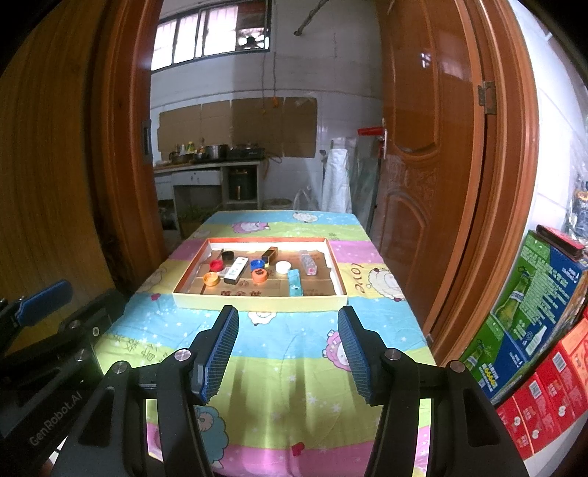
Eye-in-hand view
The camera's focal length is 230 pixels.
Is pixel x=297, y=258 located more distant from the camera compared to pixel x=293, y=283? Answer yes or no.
Yes
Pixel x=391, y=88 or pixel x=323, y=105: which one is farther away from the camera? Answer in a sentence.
Given pixel x=391, y=88 and pixel x=323, y=105, the farther one from the lens is pixel x=323, y=105.
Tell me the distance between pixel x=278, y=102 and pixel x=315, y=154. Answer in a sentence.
In the real scene, pixel x=278, y=102 and pixel x=315, y=154 are separated by 69.6 cm, point to point.
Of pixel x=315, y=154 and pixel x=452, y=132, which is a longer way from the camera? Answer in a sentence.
Seen from the camera, of pixel x=315, y=154 and pixel x=452, y=132 the further one is pixel x=315, y=154.
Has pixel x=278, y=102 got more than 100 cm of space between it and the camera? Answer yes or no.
Yes
